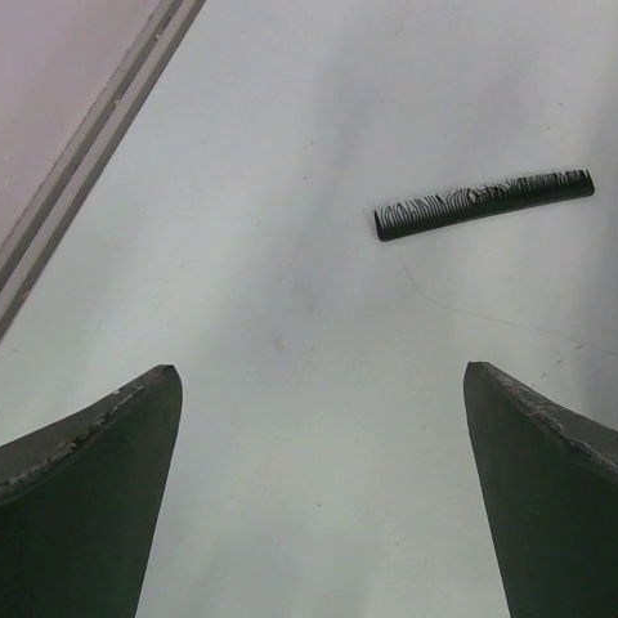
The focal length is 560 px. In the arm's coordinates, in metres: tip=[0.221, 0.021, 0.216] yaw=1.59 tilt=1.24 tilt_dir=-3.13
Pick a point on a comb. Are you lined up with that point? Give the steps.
Comb: pixel (483, 204)
Spot straight below the gripper: (316, 462)
Gap right in the image ≈ 0.123 m
Gap up in the image ≈ 0.184 m
Image right, in the arm's axes = (cos(yaw), sin(yaw)) = (cos(1.59), sin(1.59)) = (-0.019, 1.000)
Image up, in the arm's axes = (-sin(yaw), cos(yaw)) = (-1.000, -0.019)
Move = gap right * image right + gap up * image up = 0.123 * (-0.019, 1.000) + 0.184 * (-1.000, -0.019) = (-0.186, 0.120) m
Goal = tip + move = (0.221, 0.021) + (-0.186, 0.120) = (0.035, 0.141) m
Length of the move = sqrt((-0.186)^2 + 0.120^2) = 0.221 m
Lined up (within 0.02 m)? 0.221 >= 0.02, so no
